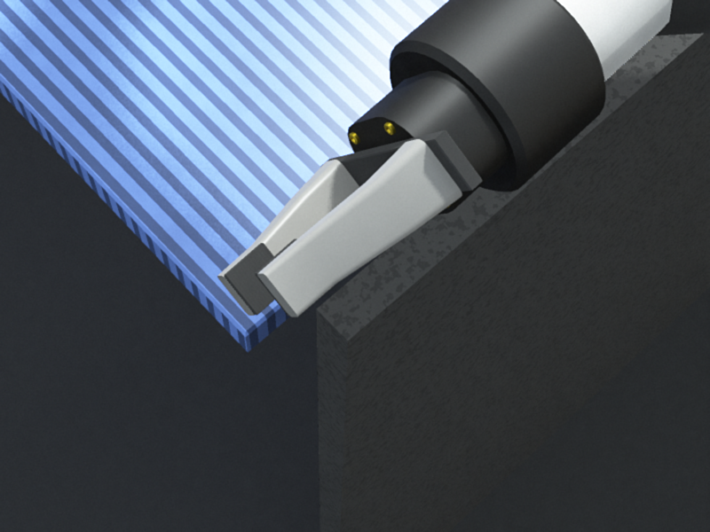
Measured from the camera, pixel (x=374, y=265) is 0.63 m away.
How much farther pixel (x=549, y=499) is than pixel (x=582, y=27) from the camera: 0.87 m.
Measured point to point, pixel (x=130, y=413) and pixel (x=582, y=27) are 0.98 m apart.
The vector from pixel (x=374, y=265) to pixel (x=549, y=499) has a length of 0.84 m.
